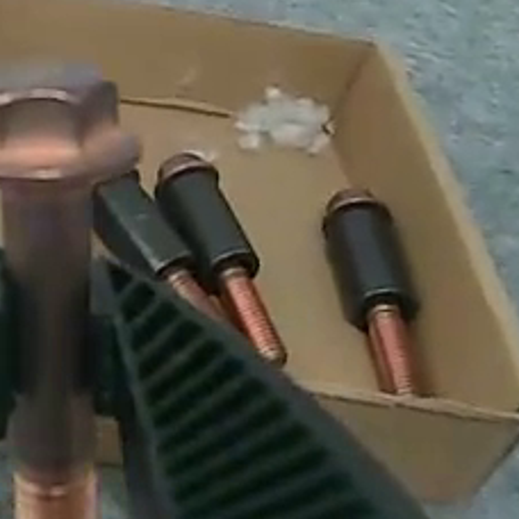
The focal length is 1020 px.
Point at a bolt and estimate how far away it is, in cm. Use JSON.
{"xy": [187, 190], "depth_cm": 30.1}
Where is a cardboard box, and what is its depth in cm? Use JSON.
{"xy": [187, 69], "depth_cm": 35.2}
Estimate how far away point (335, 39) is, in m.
0.348
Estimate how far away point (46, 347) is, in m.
0.116
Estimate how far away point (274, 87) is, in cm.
35.6
